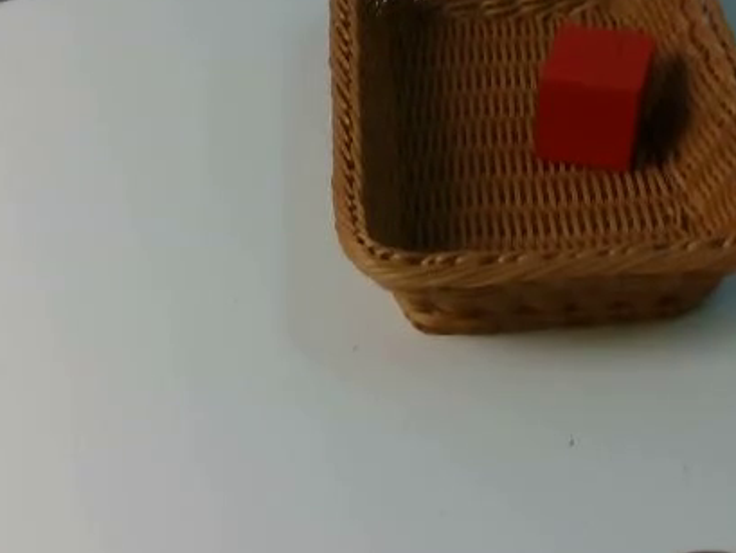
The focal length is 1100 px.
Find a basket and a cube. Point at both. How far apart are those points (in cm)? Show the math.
Basket: at (342, 108), depth ≈ 54.2 cm
Cube: at (596, 94), depth ≈ 55.5 cm
Offset in the image plane ≈ 12.8 cm
Depth offset = 55.5 - 54.2 = 1.3 cm
Straight-line distance = sqrt(offset in the image plane^2 + depth offset^2) = sqrt(12.8^2 + 1.3^2) = 12.9 cm
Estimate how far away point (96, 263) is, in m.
0.576
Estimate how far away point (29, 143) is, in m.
0.646
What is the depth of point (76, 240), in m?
0.589
